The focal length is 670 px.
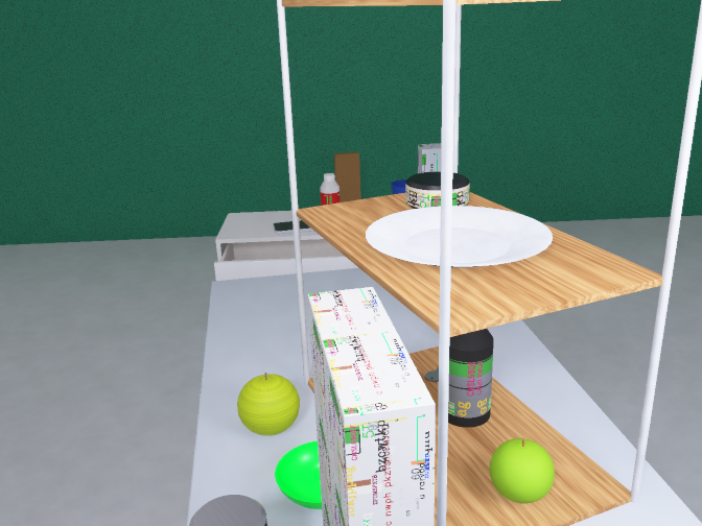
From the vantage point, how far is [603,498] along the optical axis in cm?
74.7

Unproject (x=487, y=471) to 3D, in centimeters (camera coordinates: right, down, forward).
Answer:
(16.1, 24.7, 79.7)

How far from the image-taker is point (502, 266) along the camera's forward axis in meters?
0.694

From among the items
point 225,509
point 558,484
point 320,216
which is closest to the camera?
point 225,509

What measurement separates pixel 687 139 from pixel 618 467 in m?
0.412

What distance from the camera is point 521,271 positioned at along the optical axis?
679 millimetres

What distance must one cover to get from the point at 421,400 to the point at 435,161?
1349 millimetres

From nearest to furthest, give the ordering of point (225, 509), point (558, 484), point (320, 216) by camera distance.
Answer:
1. point (225, 509)
2. point (558, 484)
3. point (320, 216)

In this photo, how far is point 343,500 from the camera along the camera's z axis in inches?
18.39

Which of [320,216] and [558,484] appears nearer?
[558,484]

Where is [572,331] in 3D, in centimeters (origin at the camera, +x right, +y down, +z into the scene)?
(84.7, 26.1, 256.6)

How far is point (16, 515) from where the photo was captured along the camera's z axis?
1.747m

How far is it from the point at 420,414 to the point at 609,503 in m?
0.431

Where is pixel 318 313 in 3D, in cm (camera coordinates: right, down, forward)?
(-2.7, 4.1, 55.0)

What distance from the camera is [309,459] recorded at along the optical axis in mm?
820

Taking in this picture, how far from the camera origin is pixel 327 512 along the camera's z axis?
2.007 ft

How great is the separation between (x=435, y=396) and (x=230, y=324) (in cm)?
42.8

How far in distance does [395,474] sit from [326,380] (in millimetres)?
93

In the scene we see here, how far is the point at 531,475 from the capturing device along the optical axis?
71.3 centimetres

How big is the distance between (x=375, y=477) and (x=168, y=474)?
1.595 metres

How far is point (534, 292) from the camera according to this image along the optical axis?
631mm

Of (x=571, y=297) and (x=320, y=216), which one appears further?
(x=320, y=216)
